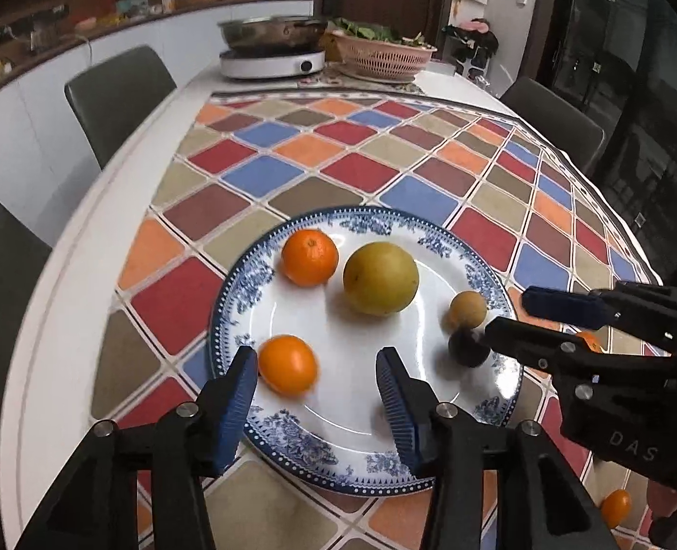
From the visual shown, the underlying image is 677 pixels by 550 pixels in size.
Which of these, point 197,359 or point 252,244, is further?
point 252,244

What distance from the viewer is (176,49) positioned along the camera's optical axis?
3.636 ft

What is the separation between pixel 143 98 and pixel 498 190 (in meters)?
0.80

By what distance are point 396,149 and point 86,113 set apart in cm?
63.6

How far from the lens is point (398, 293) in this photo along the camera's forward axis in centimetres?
18.0

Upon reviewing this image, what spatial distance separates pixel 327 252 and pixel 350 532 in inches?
6.93

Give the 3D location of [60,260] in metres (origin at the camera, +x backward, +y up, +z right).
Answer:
(-0.206, 0.017, -0.284)

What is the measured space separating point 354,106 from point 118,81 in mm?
584

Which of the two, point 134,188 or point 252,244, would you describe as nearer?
point 252,244

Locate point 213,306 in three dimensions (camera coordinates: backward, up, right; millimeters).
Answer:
(-199, -23, -89)

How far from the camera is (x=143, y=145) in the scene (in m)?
0.35

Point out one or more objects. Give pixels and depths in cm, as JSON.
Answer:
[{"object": "big yellow round fruit", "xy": [380, 278], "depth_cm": 17.5}, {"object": "induction cooker", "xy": [271, 63], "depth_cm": 48.3}, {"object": "blue-and-white plate", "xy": [223, 317], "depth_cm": 17.9}, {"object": "blurred orange", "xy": [287, 364], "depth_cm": 15.2}, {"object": "dark plum", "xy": [468, 348], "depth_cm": 16.8}]

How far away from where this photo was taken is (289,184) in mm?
292

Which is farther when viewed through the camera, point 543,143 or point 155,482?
point 543,143

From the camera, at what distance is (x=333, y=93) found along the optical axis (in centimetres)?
49.2

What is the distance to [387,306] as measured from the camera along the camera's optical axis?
0.18 m

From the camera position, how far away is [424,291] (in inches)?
8.61

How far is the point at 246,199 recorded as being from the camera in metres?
0.27
